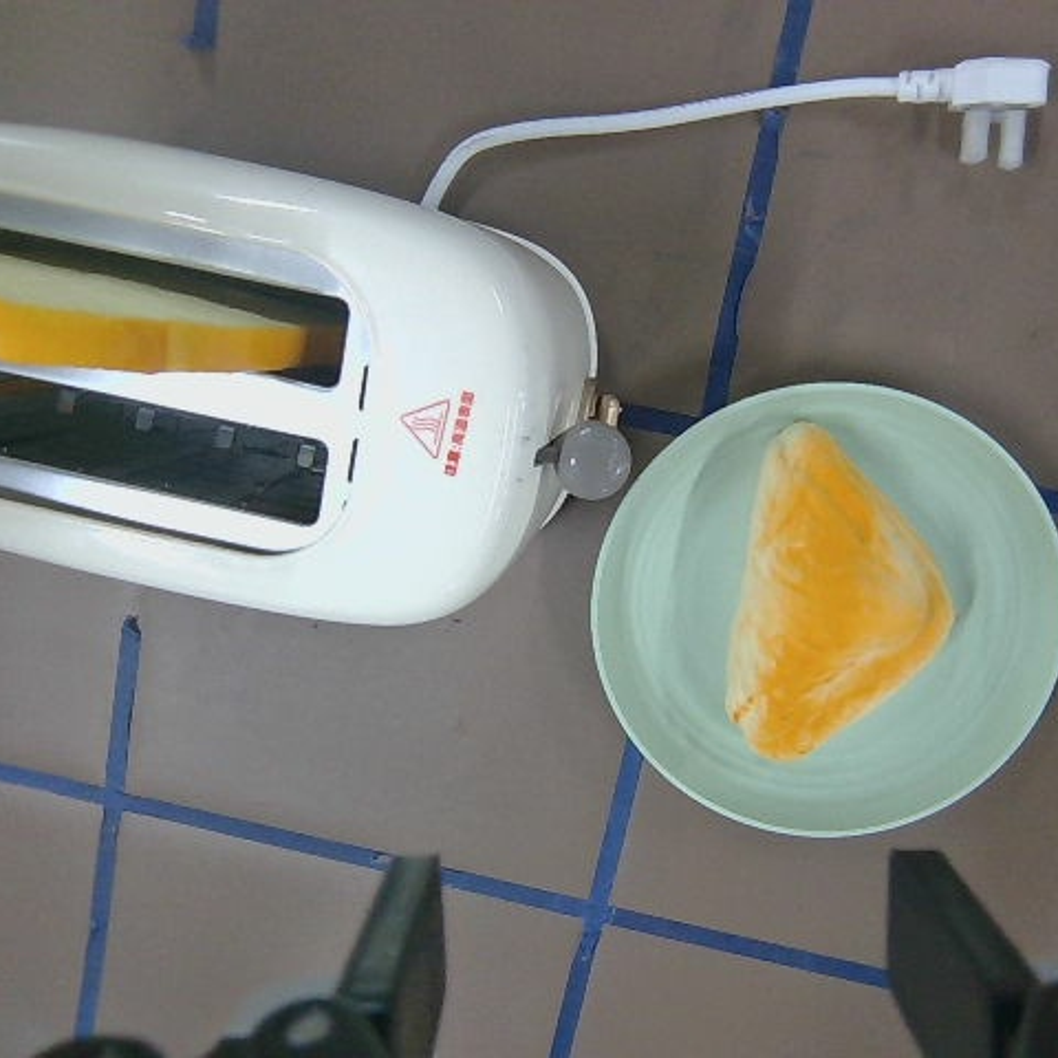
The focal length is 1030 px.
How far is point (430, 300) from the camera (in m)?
0.286
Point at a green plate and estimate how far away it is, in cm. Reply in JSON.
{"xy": [957, 721], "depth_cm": 44.7}
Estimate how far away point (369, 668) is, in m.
0.480
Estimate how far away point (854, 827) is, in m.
0.450
